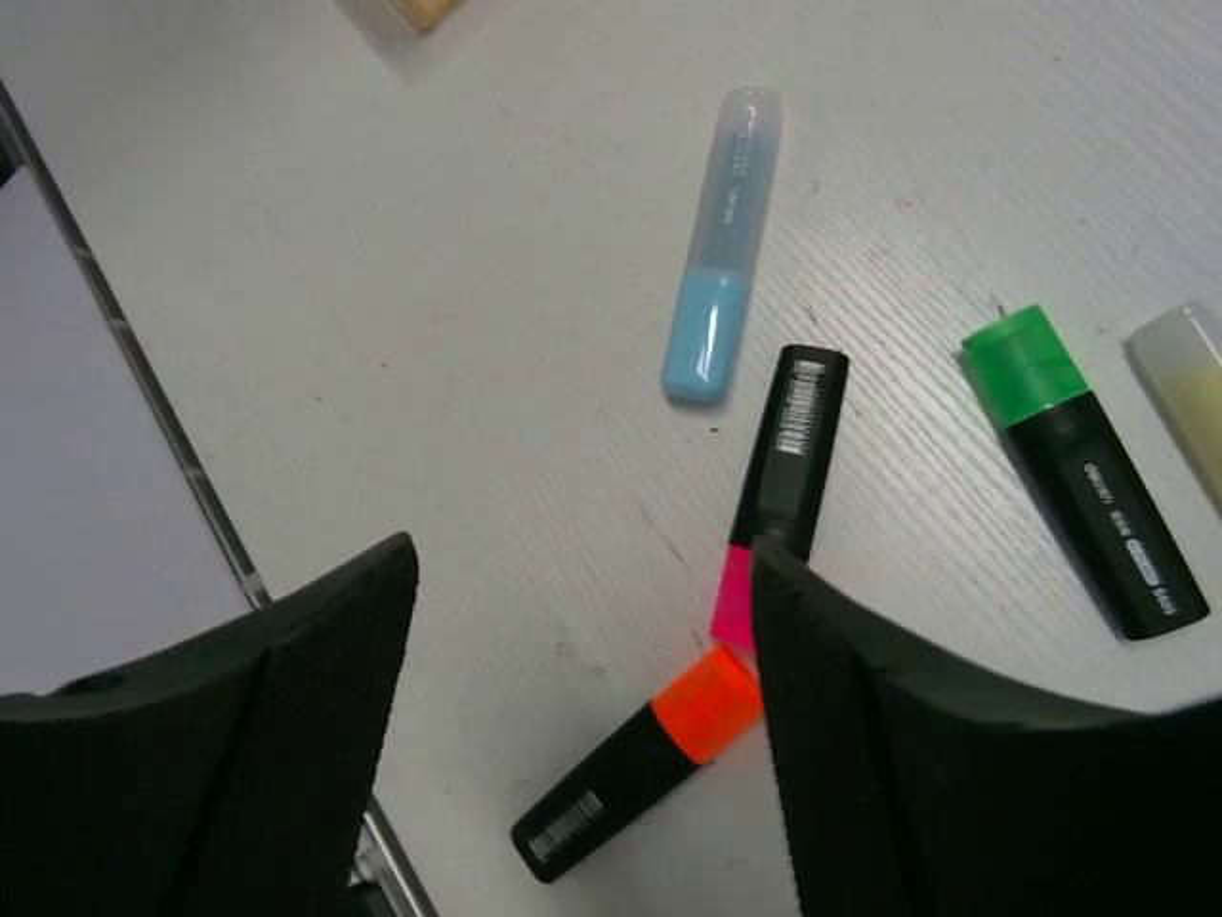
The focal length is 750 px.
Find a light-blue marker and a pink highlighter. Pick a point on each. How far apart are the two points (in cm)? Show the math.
Light-blue marker: pixel (711, 310), depth: about 26.4 cm
Pink highlighter: pixel (791, 457), depth: about 25.1 cm
Offset across the image: about 5.8 cm
Depth offset = 26.4 - 25.1 = 1.3 cm
Straight-line distance = sqrt(offset across the image^2 + depth offset^2) = sqrt(5.8^2 + 1.3^2) = 5.9 cm
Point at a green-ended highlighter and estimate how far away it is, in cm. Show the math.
Pixel: (1033, 390)
Opposite edges: (996, 323), (1170, 629)
Apparent span = sqrt((1170 - 996)^2 + (629 - 323)^2) = 352 px
Actual span: about 10.3 cm
Depth = focal length * actual span / apparent span = 750 * 10.3 / 352 = 21.9 cm
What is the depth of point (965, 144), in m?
0.260
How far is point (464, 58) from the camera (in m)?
0.330
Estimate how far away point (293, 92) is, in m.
0.359
